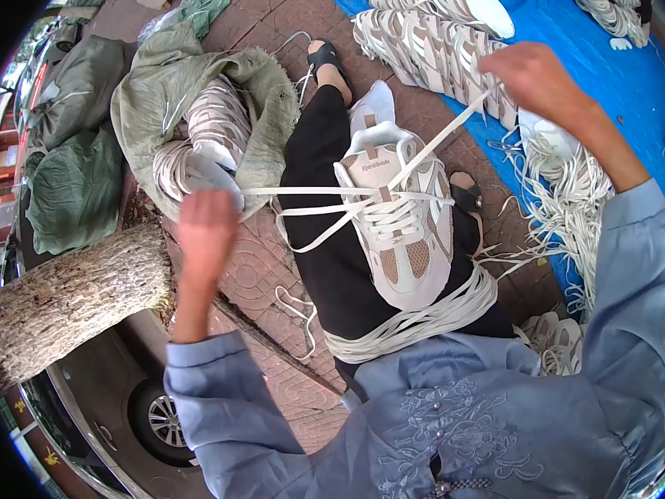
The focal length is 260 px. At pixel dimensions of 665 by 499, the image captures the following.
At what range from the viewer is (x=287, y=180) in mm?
343

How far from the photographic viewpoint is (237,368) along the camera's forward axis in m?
0.315

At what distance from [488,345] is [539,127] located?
1.941 ft

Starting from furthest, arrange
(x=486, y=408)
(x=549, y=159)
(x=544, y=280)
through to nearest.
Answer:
(x=544, y=280) > (x=549, y=159) > (x=486, y=408)

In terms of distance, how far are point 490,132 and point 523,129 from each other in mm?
99

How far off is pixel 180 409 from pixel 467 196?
705 mm

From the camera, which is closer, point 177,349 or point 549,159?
point 177,349

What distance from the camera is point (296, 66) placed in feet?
1.998

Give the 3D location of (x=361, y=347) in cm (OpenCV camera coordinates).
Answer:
(4.5, 15.6, 38.5)

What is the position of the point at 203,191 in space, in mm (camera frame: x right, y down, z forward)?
(-150, -65, 263)

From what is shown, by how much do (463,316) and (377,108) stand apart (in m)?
0.531

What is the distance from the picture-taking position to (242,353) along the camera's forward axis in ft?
1.075

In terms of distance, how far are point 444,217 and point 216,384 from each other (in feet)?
1.222

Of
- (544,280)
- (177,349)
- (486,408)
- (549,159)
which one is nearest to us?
(486,408)

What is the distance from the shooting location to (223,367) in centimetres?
29.1

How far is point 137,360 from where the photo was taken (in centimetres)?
143.2

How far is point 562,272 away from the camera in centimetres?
55.3

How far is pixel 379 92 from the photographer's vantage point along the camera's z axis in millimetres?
550

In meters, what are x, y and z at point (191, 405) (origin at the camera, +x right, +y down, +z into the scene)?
(-0.176, 0.188, 0.233)

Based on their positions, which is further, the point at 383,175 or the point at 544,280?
the point at 544,280

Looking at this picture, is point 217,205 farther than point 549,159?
No

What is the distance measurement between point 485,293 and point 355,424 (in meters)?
0.249

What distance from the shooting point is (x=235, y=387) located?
0.992 ft
